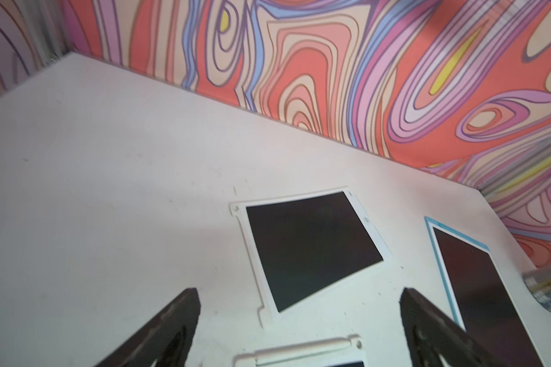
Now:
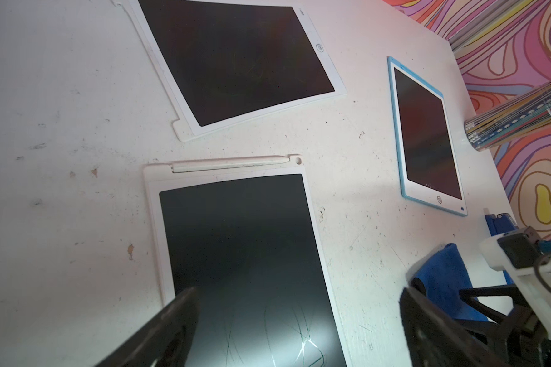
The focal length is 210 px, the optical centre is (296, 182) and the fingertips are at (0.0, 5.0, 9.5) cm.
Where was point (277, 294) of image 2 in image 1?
out of view
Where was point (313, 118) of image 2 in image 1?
[367, 291]
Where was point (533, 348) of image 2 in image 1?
out of view
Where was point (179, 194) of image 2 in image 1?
out of view
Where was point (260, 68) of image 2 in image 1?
[323, 248]
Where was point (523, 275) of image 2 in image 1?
out of view
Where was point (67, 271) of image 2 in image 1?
out of view
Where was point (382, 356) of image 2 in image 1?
out of view
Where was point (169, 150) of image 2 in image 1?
[254, 338]
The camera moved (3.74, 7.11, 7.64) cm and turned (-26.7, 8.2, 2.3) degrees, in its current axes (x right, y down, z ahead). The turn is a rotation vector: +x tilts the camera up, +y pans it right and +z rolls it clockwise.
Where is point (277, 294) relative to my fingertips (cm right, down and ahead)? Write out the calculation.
Match in image 1: out of view, so can't triangulate
Depth ≈ 19.9 cm
Right of the camera ≈ -1.8 cm
Down from the camera ≈ 10.0 cm
Offset = (right, down, depth) - fingertips = (-1.8, 10.0, 19.9) - (0.0, 5.0, 9.5) = (-1.8, 5.0, 10.4) cm
Between the fingers? no
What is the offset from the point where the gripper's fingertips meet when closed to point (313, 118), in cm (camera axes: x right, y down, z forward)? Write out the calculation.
Match in image 1: (367, 291)
Lens distortion: small, but non-square pixels can throw off triangulation
Depth ≈ 28.4 cm
Right of the camera ≈ 2.3 cm
Down from the camera ≈ -8.1 cm
Offset = (right, down, depth) - fingertips = (2.3, -8.1, 28.4) - (0.0, 5.0, 9.5) = (2.3, -13.1, 18.9) cm
Between the fingers? no
